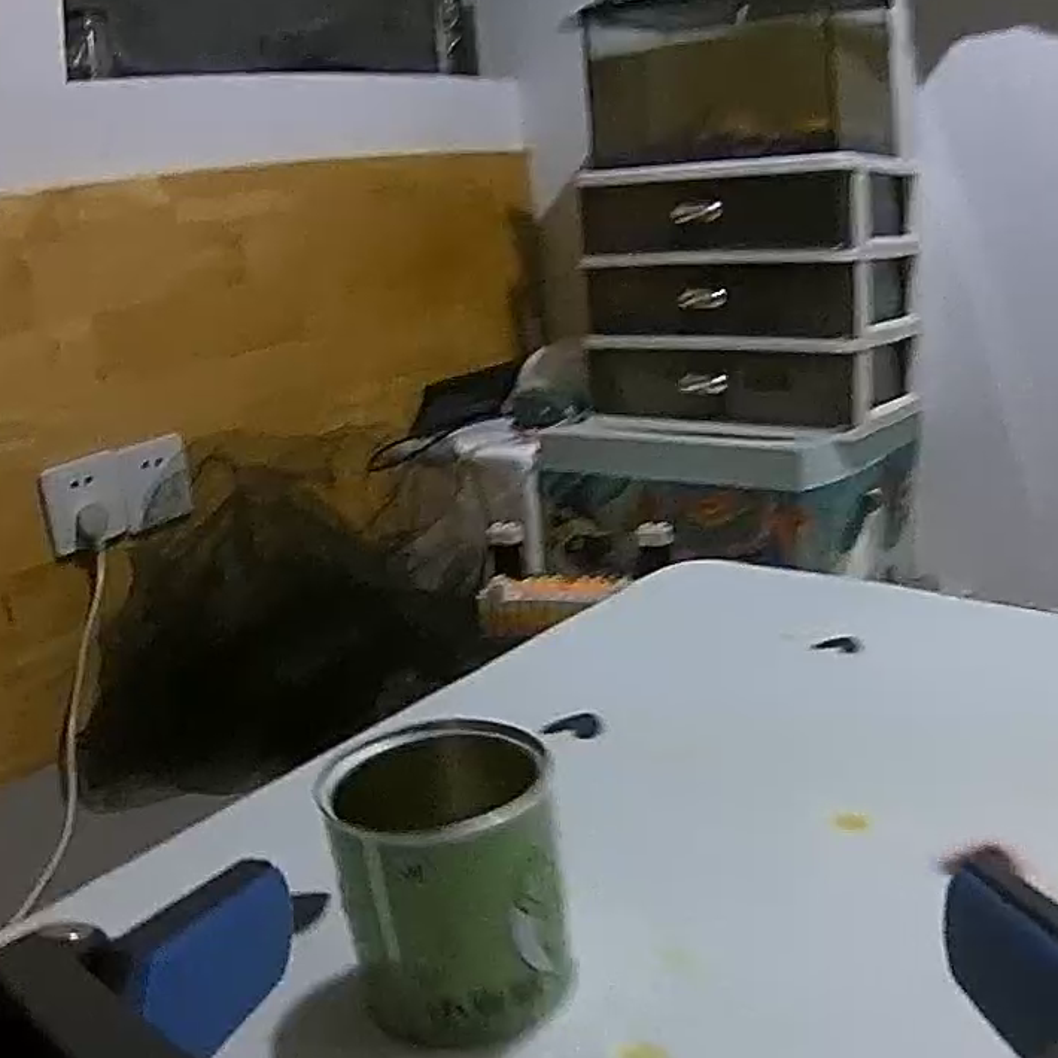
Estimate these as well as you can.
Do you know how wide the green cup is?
I'd estimate 68 millimetres.
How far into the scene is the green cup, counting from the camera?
Somewhere near 304 millimetres.
